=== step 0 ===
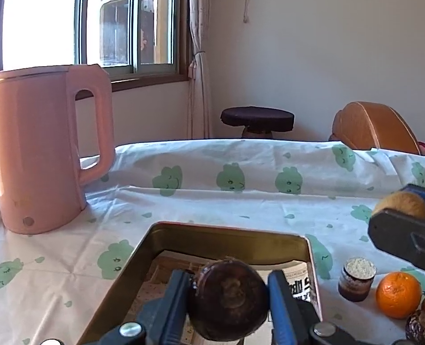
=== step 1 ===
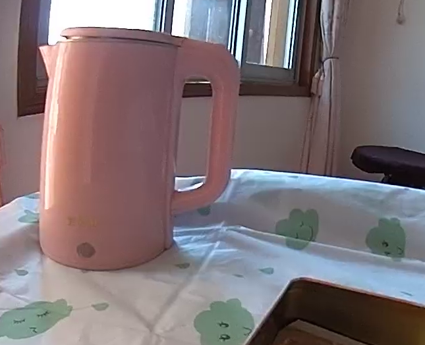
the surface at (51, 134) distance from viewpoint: 13.7 in
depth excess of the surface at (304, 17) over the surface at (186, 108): 28.2 in
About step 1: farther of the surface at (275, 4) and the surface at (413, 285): the surface at (275, 4)
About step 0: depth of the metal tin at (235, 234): 9.8 in
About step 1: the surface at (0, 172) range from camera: 32.9 in
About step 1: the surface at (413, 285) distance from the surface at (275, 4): 84.4 in
